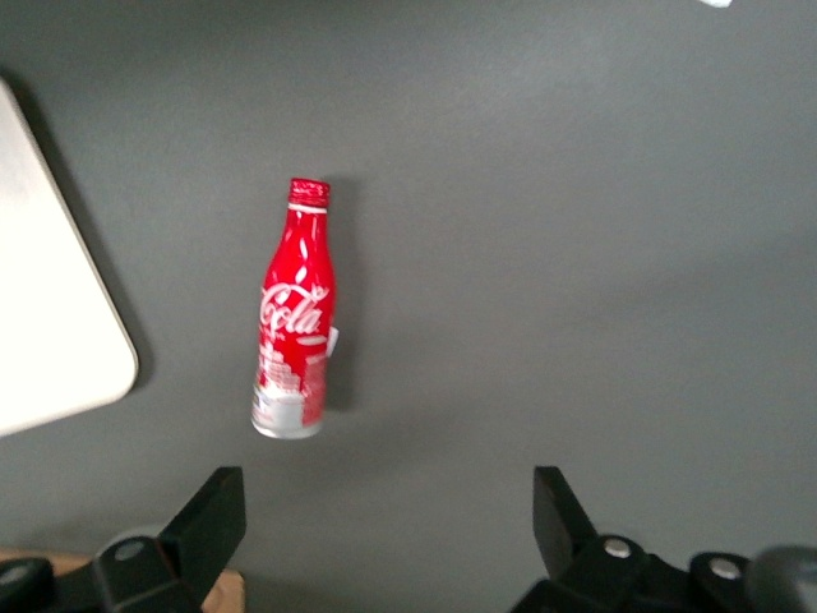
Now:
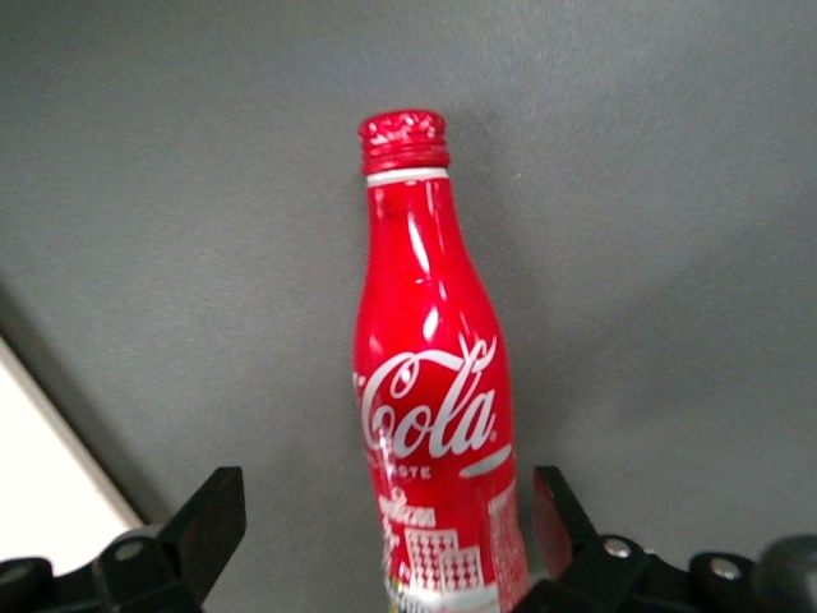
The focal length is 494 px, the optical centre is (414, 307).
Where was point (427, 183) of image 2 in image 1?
[315, 214]
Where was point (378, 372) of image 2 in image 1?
[272, 289]
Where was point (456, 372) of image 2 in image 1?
[305, 298]
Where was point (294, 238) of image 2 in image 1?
[249, 213]
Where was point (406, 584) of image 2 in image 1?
[263, 386]
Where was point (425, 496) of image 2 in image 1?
[280, 348]
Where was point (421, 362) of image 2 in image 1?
[292, 290]
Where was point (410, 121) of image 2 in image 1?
[312, 186]
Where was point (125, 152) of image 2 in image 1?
[168, 143]
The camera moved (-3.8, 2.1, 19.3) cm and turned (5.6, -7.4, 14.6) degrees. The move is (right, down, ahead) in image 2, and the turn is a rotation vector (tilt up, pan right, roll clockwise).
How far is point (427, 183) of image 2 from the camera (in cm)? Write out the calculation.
In image 1: (315, 214)
Lens distortion: small
Corrected for the turn = (315, 214) rotated by (-5.6, 7.4, -14.6) degrees = (367, 283)
Disparity in y = 283 − 183 = 100 px
Pixels from centre = 283 − 307 = -24 px
Depth = (focal length × move down − pixels from centre × move ahead) / disparity = (494 × 2.1 − (-24) × 19.3) / 100 = (1037.4 − (-463.2)) / 100 = 1500.6 / 100 = 15.0 cm
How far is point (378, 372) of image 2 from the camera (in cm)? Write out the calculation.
In image 1: (272, 289)
Lens distortion: small
Corrected for the turn = (272, 289) rotated by (-5.6, 7.4, -14.6) degrees = (344, 364)
Disparity in x = 344 − 378 = -34 px
Pixels from centre = 344 − 414 = -70 px
Depth = (focal length × move right − pixels from centre × move ahead) / disparity = (494 × (-3.8) − (-70) × 19.3) / (-34) = (-1877.2 − (-1351)) / (-34) = -526.2 / (-34) = 15.5 cm
